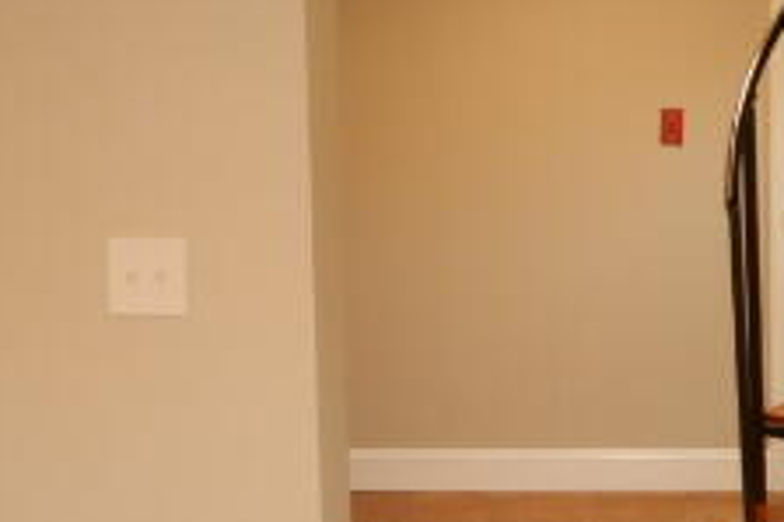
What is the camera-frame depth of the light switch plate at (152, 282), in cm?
247.3
